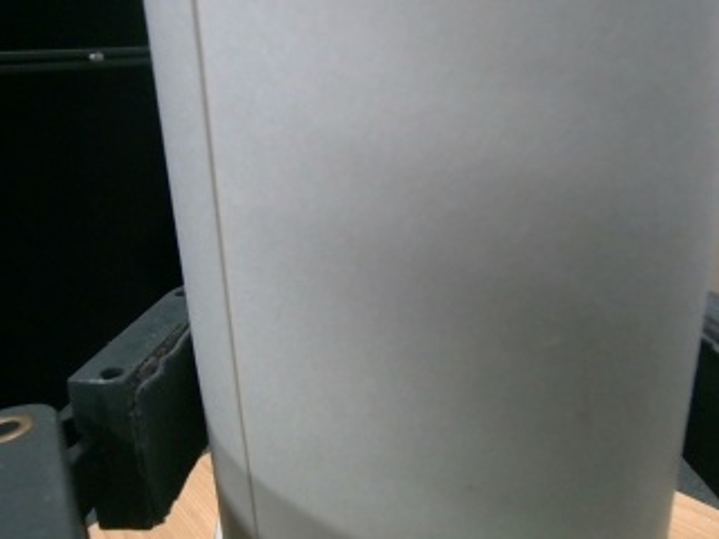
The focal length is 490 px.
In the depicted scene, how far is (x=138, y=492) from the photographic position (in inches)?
2.75

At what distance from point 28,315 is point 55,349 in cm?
9.7

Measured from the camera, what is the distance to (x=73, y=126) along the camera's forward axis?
1070 mm

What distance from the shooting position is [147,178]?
3.928 ft

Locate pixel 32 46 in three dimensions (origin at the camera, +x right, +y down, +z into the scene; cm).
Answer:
(-64.1, -44.0, 99.7)

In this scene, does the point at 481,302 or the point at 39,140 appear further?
the point at 39,140

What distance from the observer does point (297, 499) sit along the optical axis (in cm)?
6.3

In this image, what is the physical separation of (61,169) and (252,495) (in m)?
1.20

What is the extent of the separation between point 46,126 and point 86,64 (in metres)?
0.16

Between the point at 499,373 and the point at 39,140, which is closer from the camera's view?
the point at 499,373

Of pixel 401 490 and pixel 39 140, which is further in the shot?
pixel 39 140

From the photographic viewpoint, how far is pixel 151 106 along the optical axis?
1169 mm

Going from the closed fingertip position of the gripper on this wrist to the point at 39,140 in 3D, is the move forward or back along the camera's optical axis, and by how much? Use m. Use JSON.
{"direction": "forward", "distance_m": 0.922}

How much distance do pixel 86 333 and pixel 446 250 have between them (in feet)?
4.25

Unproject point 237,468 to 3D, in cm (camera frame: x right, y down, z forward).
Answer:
(-1.6, 2.6, 6.6)

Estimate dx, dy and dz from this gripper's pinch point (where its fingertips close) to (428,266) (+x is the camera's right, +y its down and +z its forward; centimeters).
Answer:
(-0.9, -0.7, -6.1)

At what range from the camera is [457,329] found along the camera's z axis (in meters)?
0.05

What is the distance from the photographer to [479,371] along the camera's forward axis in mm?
53

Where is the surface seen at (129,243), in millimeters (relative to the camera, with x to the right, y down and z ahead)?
(-546, -62, 1197)

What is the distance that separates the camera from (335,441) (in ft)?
0.19

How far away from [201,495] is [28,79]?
0.93 meters

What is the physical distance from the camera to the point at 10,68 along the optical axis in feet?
3.19

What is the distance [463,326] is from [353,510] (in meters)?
0.03

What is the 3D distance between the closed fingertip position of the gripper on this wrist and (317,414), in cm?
5.8
